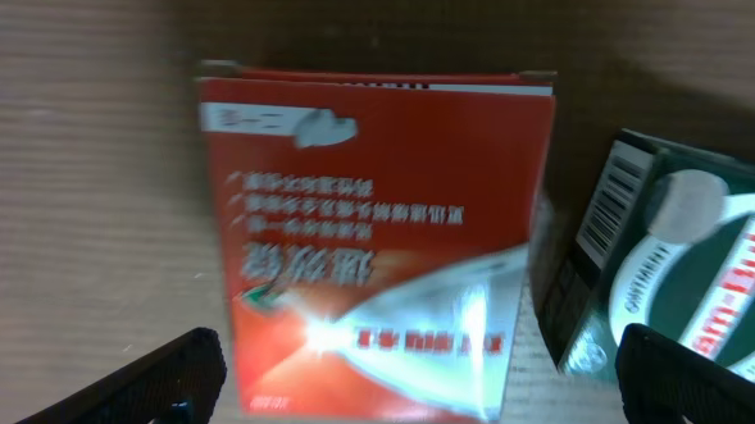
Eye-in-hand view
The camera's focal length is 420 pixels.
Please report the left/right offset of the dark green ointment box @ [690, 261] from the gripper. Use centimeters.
Something like 6.6 centimeters to the right.
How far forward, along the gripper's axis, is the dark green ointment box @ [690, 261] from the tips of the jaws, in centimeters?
Roughly 0.9 centimeters ahead of the tips.
